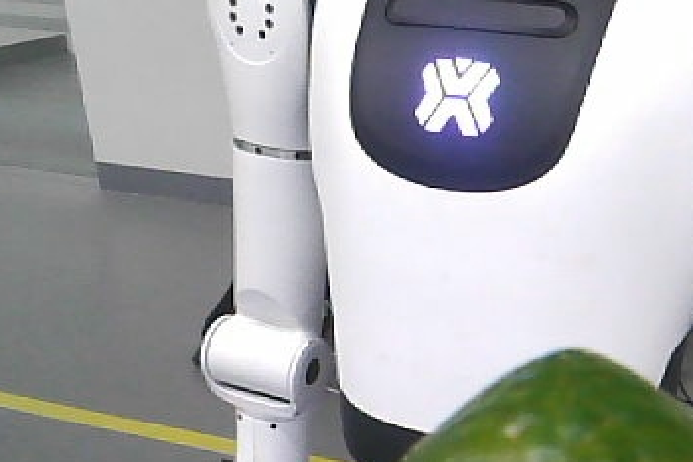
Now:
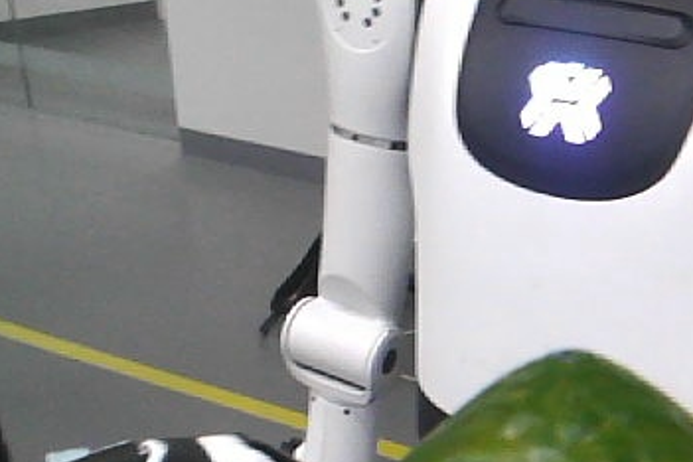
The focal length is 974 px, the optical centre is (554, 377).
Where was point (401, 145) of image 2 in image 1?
[304, 154]
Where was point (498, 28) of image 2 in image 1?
[387, 29]
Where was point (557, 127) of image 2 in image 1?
[451, 121]
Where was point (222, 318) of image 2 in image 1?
[150, 350]
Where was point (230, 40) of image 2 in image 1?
[134, 68]
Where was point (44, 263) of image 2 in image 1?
out of view
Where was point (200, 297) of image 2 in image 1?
[126, 330]
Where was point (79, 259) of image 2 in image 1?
out of view
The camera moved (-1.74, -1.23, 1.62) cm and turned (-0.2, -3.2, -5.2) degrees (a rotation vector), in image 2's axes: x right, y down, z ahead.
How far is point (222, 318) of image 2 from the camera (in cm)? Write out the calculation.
Same point in image 1: (150, 350)
Lens distortion: small
Corrected for the turn = (150, 350) rotated by (0.2, 3.2, 5.2) degrees = (216, 314)
Shift in x = 216 - 222 = -6 px, too small to triangulate
Depth by eye ≈ 279.4 cm
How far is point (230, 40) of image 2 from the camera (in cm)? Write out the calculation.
Same point in image 1: (134, 68)
Lens distortion: small
Corrected for the turn = (134, 68) rotated by (0.2, 3.2, 5.2) degrees = (226, 37)
Shift in x = 226 - 230 = -4 px, too small to triangulate
Depth by eye ≈ 386.4 cm
